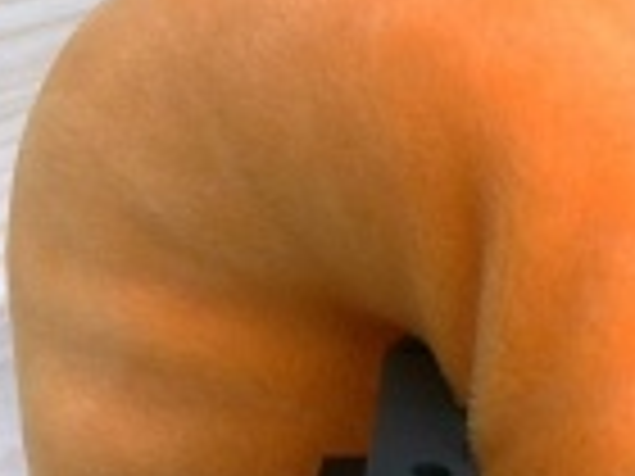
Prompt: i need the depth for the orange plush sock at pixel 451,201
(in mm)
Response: 81

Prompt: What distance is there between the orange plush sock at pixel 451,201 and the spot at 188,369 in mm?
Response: 37

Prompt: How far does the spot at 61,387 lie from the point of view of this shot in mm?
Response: 113

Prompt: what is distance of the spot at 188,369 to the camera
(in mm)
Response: 104

